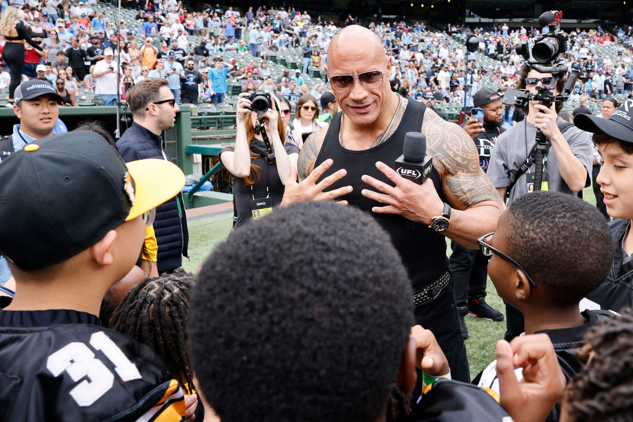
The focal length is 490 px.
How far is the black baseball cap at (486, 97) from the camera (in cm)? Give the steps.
Endpoints: (473, 106), (500, 96)
Actual span ~ 30.2 cm
Span in pixels = sqrt((500 - 473)**2 + (106 - 96)**2) = 29 px
Distance from the camera = focal length * actual span / span in pixels = 490 * 30.2 / 29 = 510.3 cm
